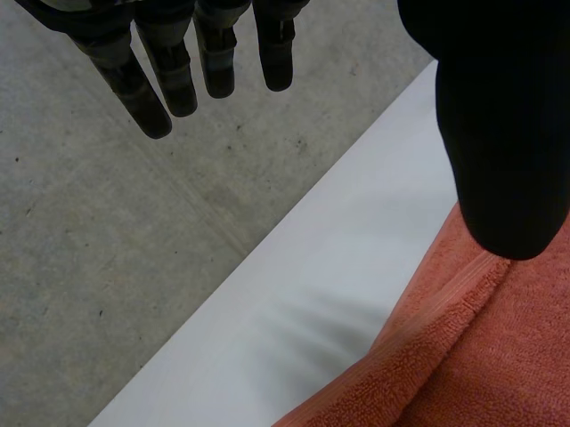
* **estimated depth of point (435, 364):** 7.1 inches
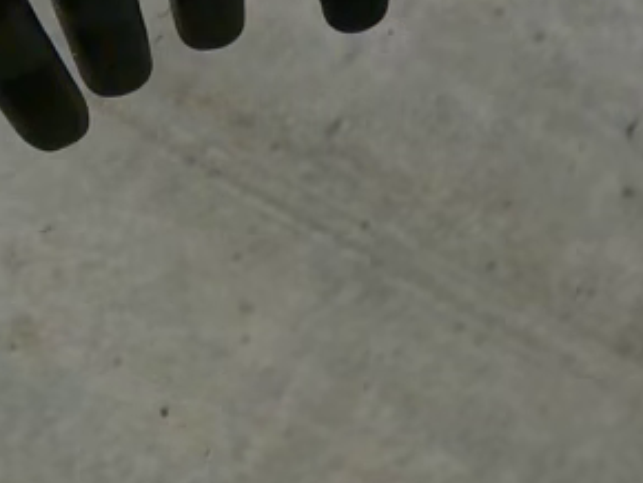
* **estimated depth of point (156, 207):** 18.7 inches
